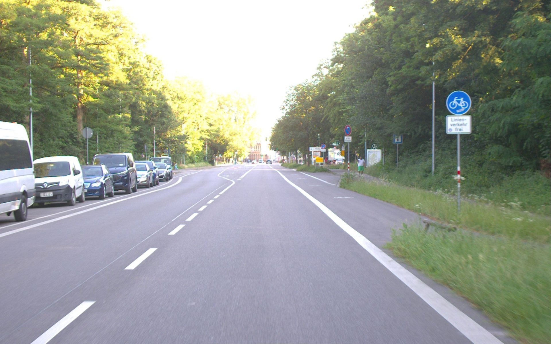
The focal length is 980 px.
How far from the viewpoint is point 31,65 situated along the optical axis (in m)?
52.4

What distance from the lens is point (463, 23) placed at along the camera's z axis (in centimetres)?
3974

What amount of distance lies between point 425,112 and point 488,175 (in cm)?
2030

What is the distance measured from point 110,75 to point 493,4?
42.1 m

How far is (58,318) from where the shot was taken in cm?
878

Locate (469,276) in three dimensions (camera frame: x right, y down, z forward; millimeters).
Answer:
(2115, 1160, 10618)

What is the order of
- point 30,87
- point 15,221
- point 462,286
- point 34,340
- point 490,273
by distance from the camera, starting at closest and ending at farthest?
1. point 34,340
2. point 490,273
3. point 462,286
4. point 15,221
5. point 30,87

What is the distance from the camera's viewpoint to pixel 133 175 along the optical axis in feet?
150

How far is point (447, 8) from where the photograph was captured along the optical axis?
135 feet

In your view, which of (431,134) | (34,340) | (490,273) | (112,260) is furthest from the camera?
(431,134)

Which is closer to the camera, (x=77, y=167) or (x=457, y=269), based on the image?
(x=457, y=269)

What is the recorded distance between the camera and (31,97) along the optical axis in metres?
51.5

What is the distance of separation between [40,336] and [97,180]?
106 feet

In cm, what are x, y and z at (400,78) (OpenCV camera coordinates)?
(781, -552, 6044)

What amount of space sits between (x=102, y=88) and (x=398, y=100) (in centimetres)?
2413

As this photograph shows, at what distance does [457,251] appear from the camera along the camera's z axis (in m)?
12.2

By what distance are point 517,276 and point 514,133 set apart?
107ft

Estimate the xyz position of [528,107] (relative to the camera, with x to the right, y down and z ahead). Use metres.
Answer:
(10.21, -2.45, 39.43)

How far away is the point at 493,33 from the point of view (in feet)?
135

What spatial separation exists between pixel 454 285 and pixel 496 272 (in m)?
1.30

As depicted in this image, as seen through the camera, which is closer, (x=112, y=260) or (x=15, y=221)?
(x=112, y=260)

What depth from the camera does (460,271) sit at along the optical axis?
1143 centimetres

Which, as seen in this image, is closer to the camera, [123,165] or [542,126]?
[542,126]
